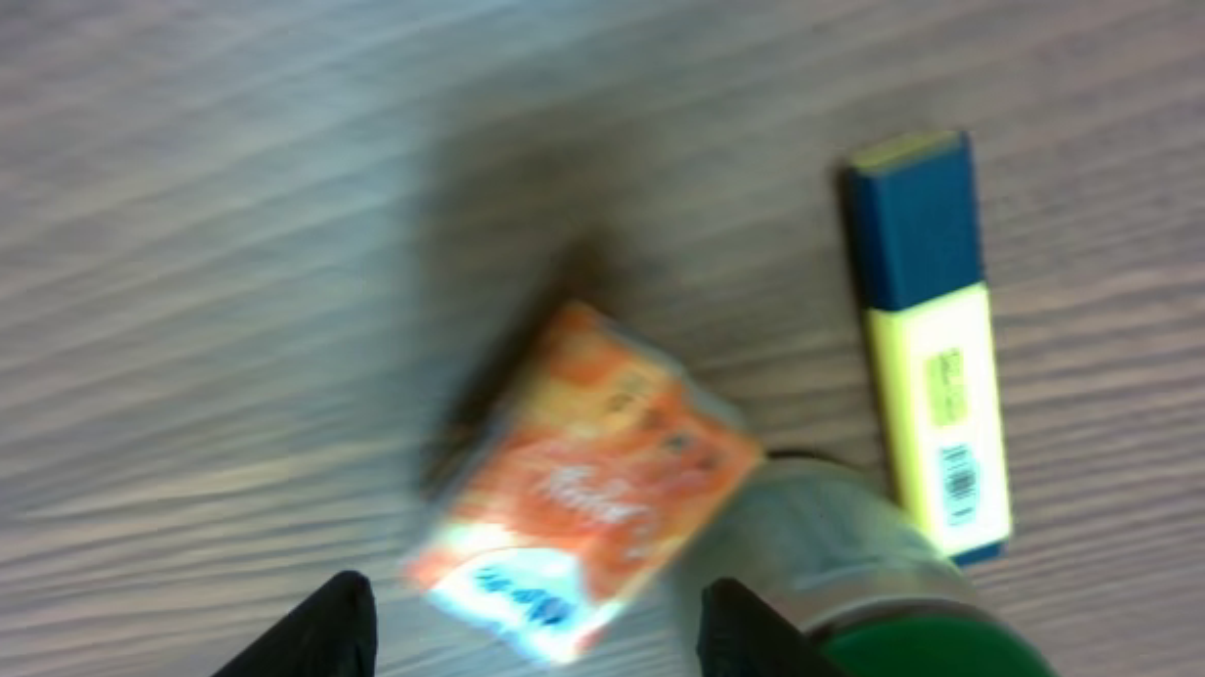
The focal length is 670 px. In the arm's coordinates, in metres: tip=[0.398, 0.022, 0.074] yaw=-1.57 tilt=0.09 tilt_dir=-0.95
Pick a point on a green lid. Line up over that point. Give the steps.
Green lid: pixel (944, 665)
Spot straight below the gripper: (528, 439)
Error right in the picture ≈ 0.071 m
Error up in the picture ≈ -0.024 m
Picture right, in the arm's axes = (cos(yaw), sin(yaw)) = (cos(-1.57), sin(-1.57)) = (0.001, -1.000)
Picture up, in the arm's axes = (-sin(yaw), cos(yaw)) = (1.000, 0.001)
Move = error right × picture right + error up × picture up = 0.071 × (0.001, -1.000) + (-0.024) × (1.000, 0.001) = (-0.024, -0.071) m
Target = tip + move = (0.398, 0.022) + (-0.024, -0.071) = (0.374, -0.049) m
Distance to move = √((-0.024)² + (-0.071)²) = 0.075 m
Lined up before moving (within 0.02 m)? 0.075 ≥ 0.02, so no
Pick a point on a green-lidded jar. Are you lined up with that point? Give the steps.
Green-lidded jar: pixel (811, 538)
Spot straight below the gripper: (528, 439)
Error right in the picture ≈ 0.064 m
Error up in the picture ≈ -0.024 m
Picture right, in the arm's axes = (cos(yaw), sin(yaw)) = (cos(-1.57), sin(-1.57)) = (0.001, -1.000)
Picture up, in the arm's axes = (-sin(yaw), cos(yaw)) = (1.000, 0.001)
Move = error right × picture right + error up × picture up = 0.064 × (0.001, -1.000) + (-0.024) × (1.000, 0.001) = (-0.024, -0.064) m
Target = tip + move = (0.398, 0.022) + (-0.024, -0.064) = (0.374, -0.042) m
Distance to move = √((-0.024)² + (-0.064)²) = 0.068 m
Lined up (within 0.02 m)? 0.068 ≥ 0.02, so no
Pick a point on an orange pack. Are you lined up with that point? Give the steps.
Orange pack: pixel (616, 453)
Spot straight below the gripper: (528, 439)
Error right in the picture ≈ 0.019 m
Error up in the picture ≈ -0.003 m
Picture right, in the arm's axes = (cos(yaw), sin(yaw)) = (cos(-1.57), sin(-1.57)) = (0.001, -1.000)
Picture up, in the arm's axes = (-sin(yaw), cos(yaw)) = (1.000, 0.001)
Move = error right × picture right + error up × picture up = 0.019 × (0.001, -1.000) + (-0.003) × (1.000, 0.001) = (-0.003, -0.019) m
Target = tip + move = (0.398, 0.022) + (-0.003, -0.019) = (0.395, 0.003) m
Distance to move = √((-0.003)² + (-0.019)²) = 0.019 m
Lined up (within 0.02 m)? 0.019 < 0.02, so yes
